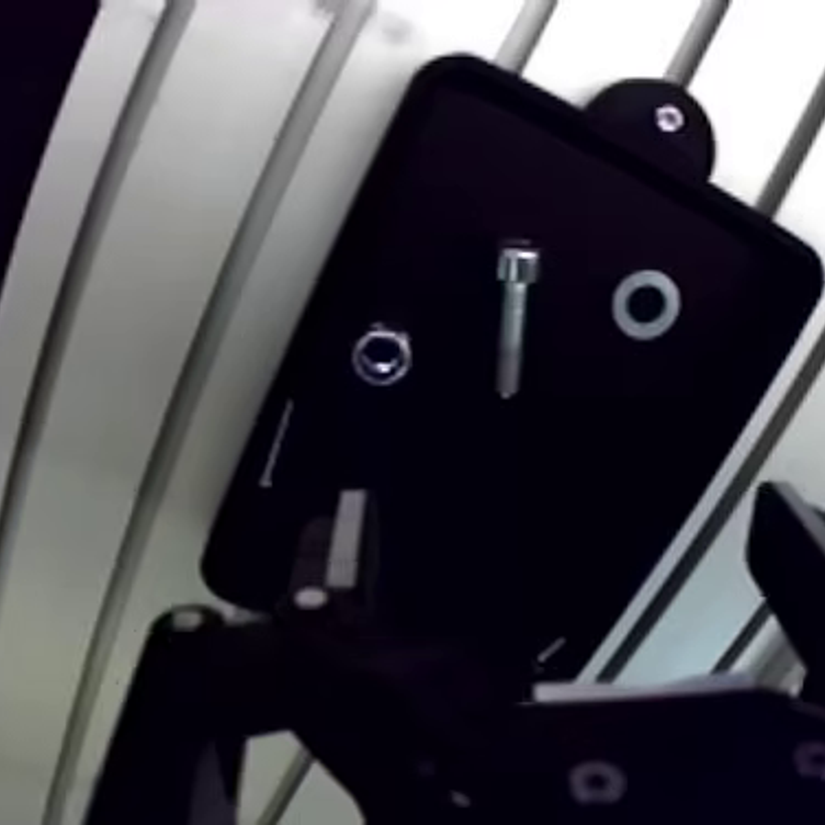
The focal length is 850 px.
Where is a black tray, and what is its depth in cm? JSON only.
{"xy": [637, 439], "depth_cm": 28.5}
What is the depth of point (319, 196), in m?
0.26
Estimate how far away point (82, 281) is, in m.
0.27
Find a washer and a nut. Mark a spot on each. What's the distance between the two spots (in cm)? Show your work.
Washer: pixel (646, 303), depth ≈ 26.7 cm
Nut: pixel (380, 354), depth ≈ 26.6 cm
Offset in the image plane ≈ 8.8 cm
Depth offset = 26.7 - 26.6 = 0.1 cm
Straight-line distance = √(offset in the image plane² + depth offset²) = √(8.8² + 0.1²) = 8.8 cm
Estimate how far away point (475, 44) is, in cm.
23.9
